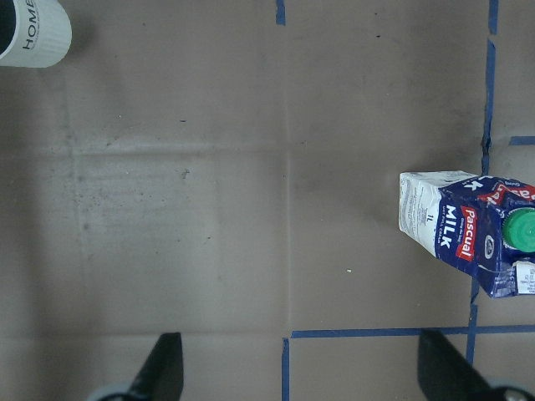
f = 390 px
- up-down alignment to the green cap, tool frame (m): up by 0.029
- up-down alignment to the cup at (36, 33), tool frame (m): up by 0.192
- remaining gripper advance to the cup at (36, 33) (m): 0.217
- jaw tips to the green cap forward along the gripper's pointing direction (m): 0.118
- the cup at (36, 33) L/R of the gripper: left
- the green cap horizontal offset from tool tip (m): right by 0.164
